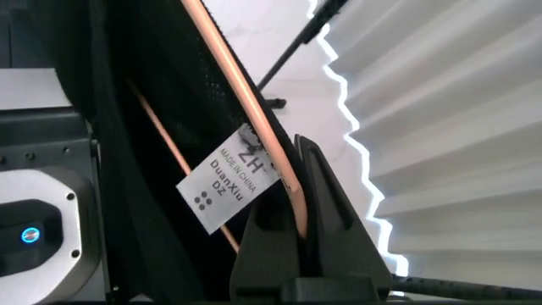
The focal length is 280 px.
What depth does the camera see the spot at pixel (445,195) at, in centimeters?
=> 108.0 centimeters.
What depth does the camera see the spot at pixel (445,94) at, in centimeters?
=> 104.8 centimeters.
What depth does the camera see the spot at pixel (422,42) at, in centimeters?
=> 111.2 centimeters.
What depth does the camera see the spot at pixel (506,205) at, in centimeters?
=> 91.0 centimeters.
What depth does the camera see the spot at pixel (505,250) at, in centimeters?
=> 92.5 centimeters.
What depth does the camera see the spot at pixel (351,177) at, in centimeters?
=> 132.1 centimeters.
